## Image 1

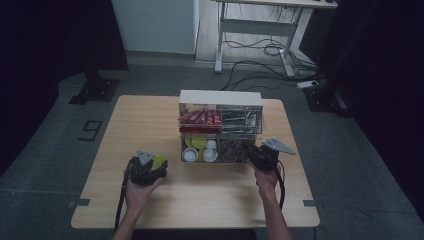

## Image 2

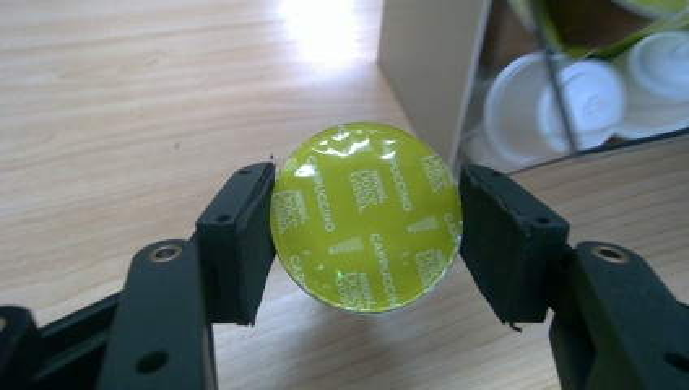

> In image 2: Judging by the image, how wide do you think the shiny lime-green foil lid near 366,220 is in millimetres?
48
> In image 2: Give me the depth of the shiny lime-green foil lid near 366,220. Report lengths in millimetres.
85
